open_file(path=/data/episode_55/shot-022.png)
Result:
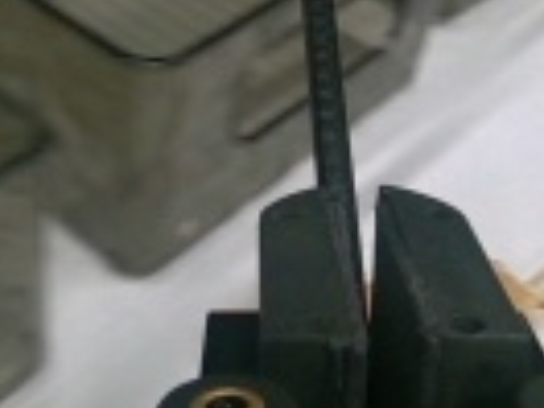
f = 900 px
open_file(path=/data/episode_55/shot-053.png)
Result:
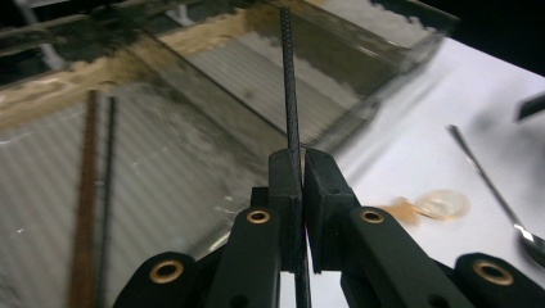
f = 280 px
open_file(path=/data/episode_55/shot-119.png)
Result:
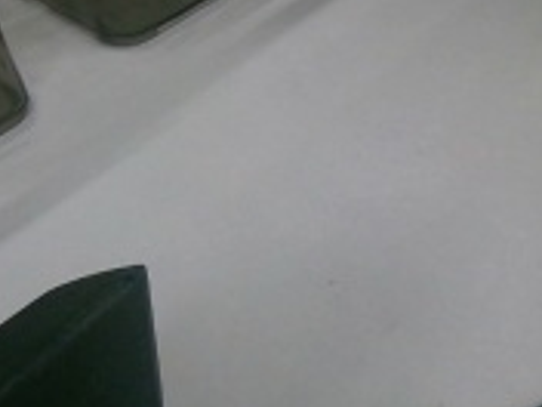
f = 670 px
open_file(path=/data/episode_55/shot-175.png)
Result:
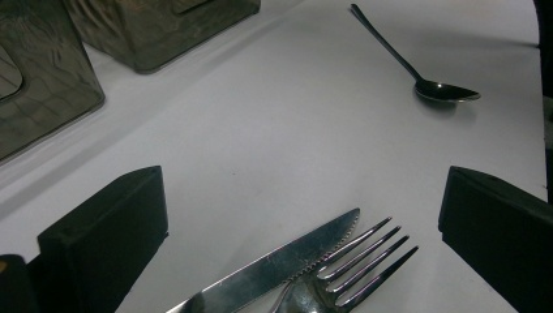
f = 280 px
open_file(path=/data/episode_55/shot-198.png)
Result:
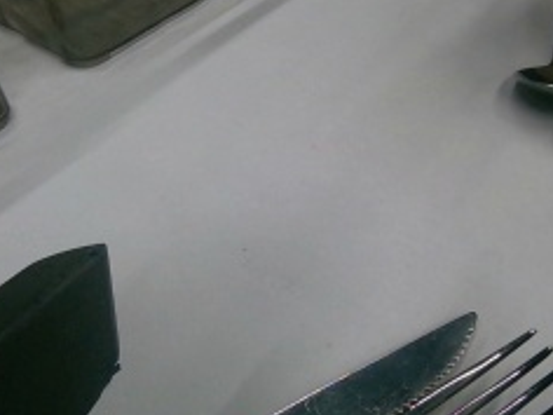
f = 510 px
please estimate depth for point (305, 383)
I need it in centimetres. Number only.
13.1

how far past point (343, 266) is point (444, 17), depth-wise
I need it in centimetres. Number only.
9.5

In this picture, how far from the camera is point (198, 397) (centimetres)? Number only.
12.8

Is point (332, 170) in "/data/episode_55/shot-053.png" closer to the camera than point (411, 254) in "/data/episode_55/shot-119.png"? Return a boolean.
true

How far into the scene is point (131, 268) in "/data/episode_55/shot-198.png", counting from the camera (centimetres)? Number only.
15.2

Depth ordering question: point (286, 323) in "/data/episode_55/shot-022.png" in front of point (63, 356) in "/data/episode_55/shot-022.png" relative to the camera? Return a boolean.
true

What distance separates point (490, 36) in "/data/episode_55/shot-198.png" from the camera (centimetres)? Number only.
24.1

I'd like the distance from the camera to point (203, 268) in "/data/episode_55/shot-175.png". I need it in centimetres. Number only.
12.6

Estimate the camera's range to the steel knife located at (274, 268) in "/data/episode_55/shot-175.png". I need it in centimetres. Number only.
12.7

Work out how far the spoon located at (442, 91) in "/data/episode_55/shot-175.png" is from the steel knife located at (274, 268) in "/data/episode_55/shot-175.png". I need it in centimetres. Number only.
18.2

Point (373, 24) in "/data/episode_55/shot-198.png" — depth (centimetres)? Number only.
24.1

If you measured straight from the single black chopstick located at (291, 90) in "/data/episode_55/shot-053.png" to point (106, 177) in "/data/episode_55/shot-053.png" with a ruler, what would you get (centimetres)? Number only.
19.6

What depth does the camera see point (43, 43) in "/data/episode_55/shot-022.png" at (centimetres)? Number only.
22.0

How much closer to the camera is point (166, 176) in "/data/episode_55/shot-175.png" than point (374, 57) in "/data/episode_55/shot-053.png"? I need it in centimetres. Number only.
15.7

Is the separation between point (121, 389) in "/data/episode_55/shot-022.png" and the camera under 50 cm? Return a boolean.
true

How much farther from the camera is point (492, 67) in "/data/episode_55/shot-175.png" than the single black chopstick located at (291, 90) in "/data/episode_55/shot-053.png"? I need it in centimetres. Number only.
14.0

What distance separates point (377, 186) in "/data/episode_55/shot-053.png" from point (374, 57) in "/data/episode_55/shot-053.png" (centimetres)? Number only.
14.7

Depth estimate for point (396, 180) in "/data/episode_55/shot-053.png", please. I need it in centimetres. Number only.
27.7

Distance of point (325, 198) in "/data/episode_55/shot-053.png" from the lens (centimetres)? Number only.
7.7

